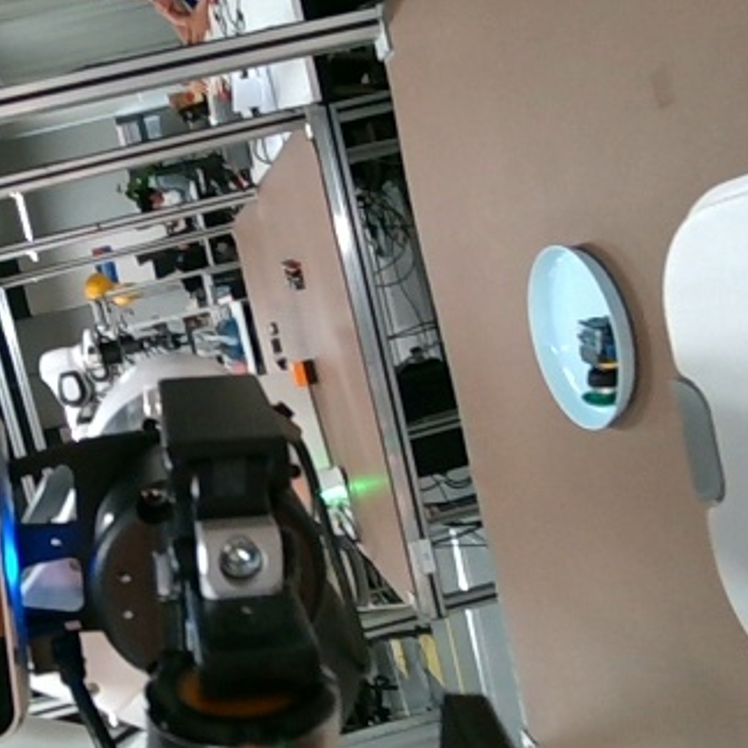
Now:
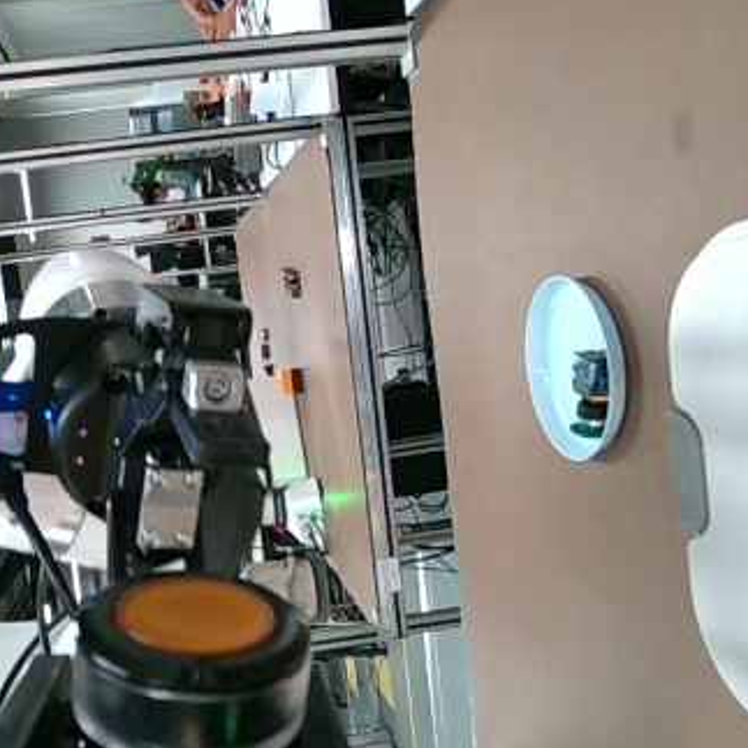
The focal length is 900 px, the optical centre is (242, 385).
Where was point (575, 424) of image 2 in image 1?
[587, 394]
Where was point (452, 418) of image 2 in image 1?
[465, 396]
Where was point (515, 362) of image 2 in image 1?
[521, 335]
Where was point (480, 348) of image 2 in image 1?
[485, 324]
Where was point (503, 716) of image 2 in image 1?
[549, 690]
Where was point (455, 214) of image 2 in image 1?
[445, 192]
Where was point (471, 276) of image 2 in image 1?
[468, 253]
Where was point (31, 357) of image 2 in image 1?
moved
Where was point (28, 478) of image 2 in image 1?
moved
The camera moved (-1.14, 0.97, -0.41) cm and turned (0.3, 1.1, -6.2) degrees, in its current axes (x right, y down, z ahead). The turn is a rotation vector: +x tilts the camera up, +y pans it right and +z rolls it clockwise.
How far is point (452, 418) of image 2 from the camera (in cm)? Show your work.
In image 1: (465, 396)
Lens distortion: small
Corrected for the turn = (465, 396) rotated by (-0.3, -1.1, 6.2) degrees = (444, 424)
Disparity in x = 444 − 452 = -8 px, too small to triangulate
Depth ≈ 132.7 cm
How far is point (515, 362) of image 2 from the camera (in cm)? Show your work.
In image 1: (521, 335)
Lens distortion: small
Corrected for the turn = (521, 335) rotated by (-0.3, -1.1, 6.2) degrees = (506, 369)
Disparity in x = 506 − 515 = -9 px, too small to triangulate
Depth ≈ 106.3 cm
